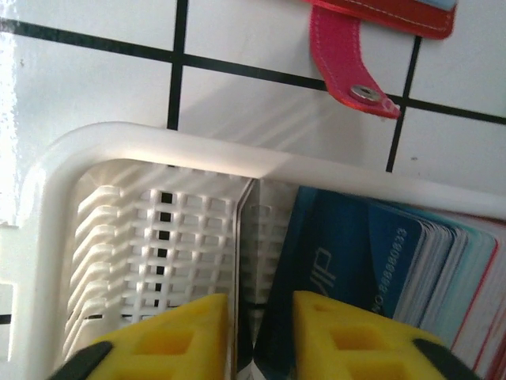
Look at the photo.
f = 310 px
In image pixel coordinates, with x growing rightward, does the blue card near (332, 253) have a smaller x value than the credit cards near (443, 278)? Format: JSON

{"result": "yes"}

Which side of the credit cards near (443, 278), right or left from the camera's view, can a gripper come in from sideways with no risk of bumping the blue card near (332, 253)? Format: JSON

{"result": "right"}

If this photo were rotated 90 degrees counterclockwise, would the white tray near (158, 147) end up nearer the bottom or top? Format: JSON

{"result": "bottom"}

